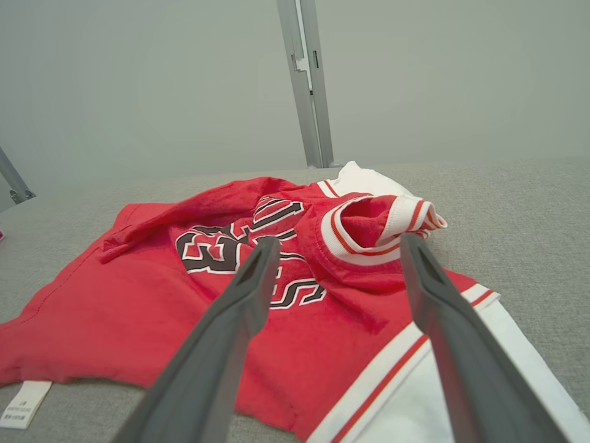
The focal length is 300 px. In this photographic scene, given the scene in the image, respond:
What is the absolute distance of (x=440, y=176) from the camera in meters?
0.373

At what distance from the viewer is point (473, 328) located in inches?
2.61

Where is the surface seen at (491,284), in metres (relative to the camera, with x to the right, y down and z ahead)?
(0.149, 0.048, 0.214)

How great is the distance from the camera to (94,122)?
879mm

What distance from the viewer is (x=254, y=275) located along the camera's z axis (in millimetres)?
92

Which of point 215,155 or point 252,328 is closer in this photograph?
point 252,328

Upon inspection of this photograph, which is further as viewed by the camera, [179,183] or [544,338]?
[179,183]

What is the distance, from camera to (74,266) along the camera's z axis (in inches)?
13.23

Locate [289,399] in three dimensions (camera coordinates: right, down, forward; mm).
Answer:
(-3, 100, 171)

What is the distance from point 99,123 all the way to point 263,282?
987mm

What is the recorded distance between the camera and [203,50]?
27.79 inches

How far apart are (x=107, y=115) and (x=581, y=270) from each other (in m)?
1.027

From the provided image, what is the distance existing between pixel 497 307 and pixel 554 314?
1.60 inches

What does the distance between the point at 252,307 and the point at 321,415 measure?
0.109 meters

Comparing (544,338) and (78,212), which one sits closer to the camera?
(544,338)

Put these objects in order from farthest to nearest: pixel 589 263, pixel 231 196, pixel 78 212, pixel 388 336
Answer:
pixel 78 212 → pixel 231 196 → pixel 589 263 → pixel 388 336

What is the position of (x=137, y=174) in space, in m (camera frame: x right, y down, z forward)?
(-0.463, -0.140, 0.948)

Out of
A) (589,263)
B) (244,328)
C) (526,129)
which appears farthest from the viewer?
(526,129)

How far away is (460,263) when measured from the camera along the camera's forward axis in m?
0.237

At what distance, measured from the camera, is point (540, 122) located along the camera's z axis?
0.617 m

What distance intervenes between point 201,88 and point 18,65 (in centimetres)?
51.1

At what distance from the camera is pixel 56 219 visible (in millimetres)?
464

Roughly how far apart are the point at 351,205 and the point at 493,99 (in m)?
0.622
